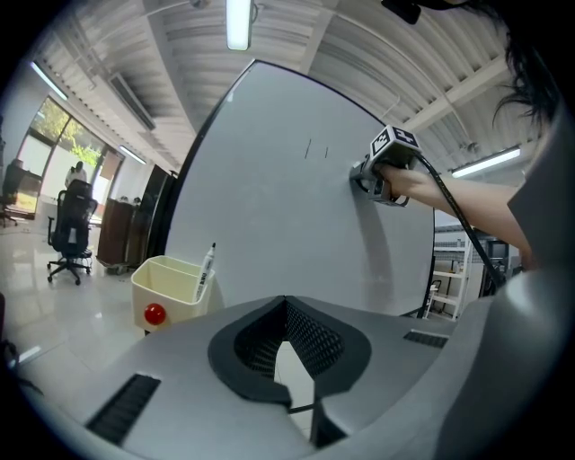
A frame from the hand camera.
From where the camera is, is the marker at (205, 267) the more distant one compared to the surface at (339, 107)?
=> no
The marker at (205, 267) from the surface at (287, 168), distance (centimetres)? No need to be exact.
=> 28 centimetres
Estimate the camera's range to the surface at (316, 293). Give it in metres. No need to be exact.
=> 0.32 metres
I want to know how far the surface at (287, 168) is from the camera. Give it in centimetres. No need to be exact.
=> 32 centimetres
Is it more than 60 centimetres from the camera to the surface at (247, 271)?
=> no
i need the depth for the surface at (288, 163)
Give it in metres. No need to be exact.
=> 0.32 metres
